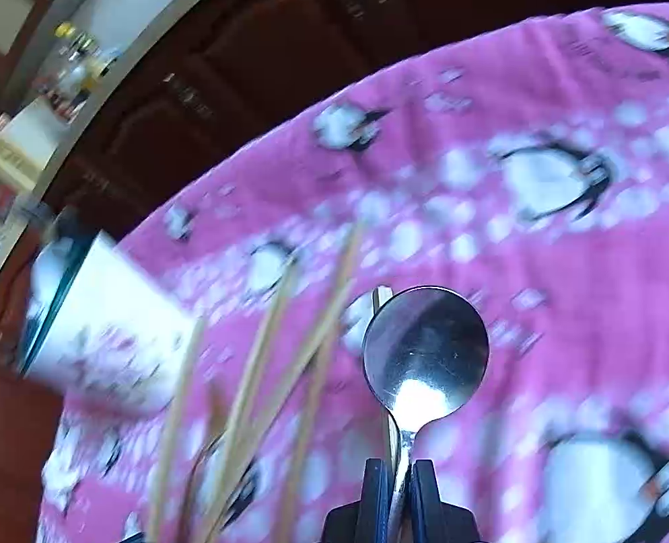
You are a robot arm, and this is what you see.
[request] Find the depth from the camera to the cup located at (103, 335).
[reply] 245 millimetres.
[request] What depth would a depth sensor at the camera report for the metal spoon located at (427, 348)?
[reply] 128 millimetres.
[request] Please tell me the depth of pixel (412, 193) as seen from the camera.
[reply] 231 millimetres.
